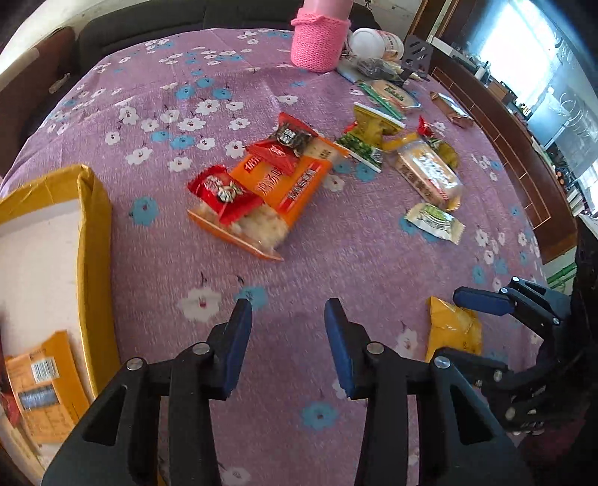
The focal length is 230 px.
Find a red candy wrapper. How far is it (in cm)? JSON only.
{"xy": [212, 186], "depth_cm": 12.6}
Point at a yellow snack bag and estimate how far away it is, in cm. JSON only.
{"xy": [455, 326], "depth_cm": 12.6}
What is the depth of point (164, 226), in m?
0.148
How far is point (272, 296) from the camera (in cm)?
14.3
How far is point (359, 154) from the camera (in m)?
0.208
